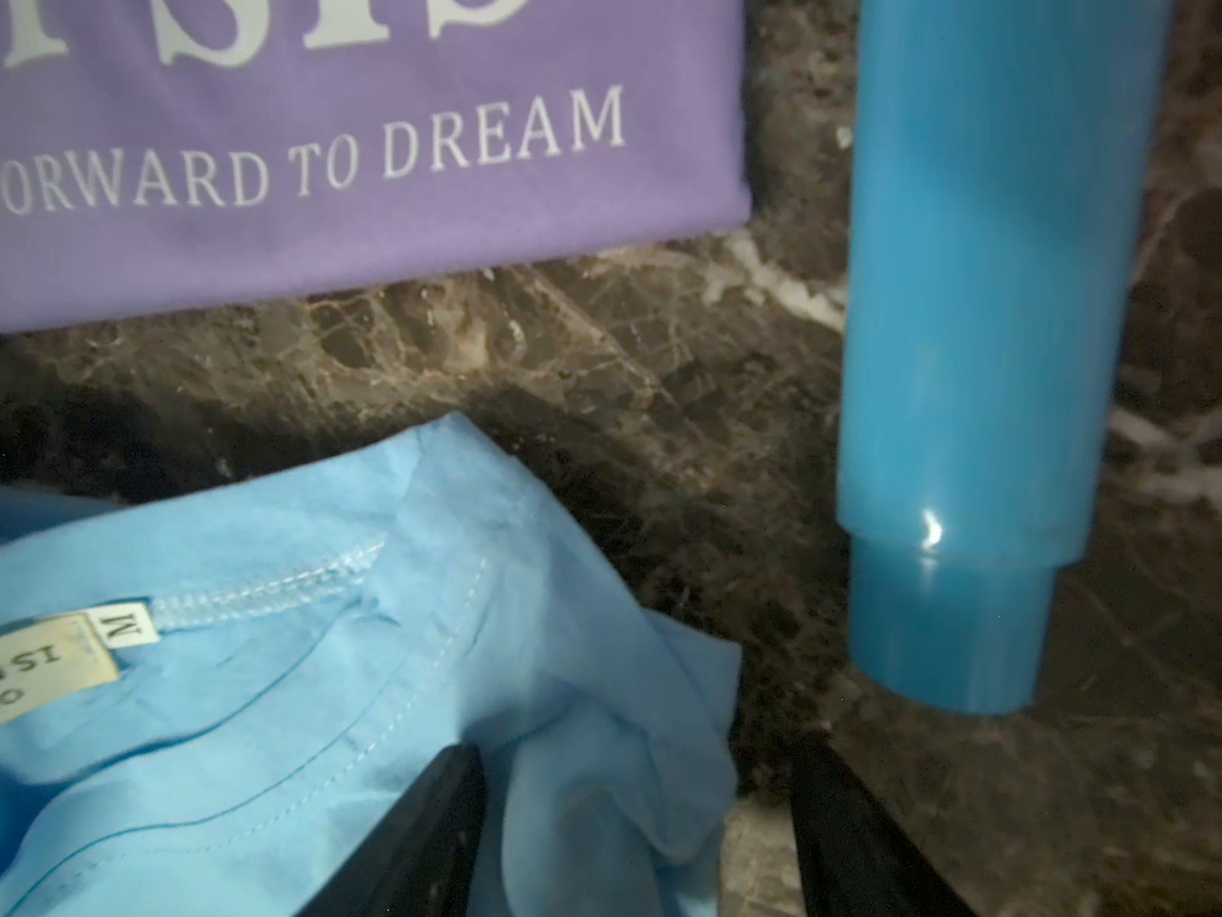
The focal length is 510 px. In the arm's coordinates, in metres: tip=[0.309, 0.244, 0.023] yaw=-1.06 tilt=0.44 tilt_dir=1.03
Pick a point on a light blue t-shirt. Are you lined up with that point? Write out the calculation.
Light blue t-shirt: pixel (389, 606)
Spot straight below the gripper: (632, 764)
Error right in the picture ~ -0.048 m
Error up in the picture ~ 0.026 m
Picture right, in the arm's axes = (cos(yaw), sin(yaw)) = (cos(-1.06), sin(-1.06)) = (0.489, -0.872)
Picture up, in the arm's axes = (-sin(yaw), cos(yaw)) = (0.872, 0.489)
Move = error right * picture right + error up * picture up = -0.048 * (0.489, -0.872) + 0.026 * (0.872, 0.489) = (-0.001, 0.055) m
Goal = tip + move = (0.309, 0.244) + (-0.001, 0.055) = (0.308, 0.299) m
Distance to move = sqrt((-0.001)**2 + 0.055**2) = 0.055 m
Lined up (within 0.02 m)? 0.055 >= 0.02, so no
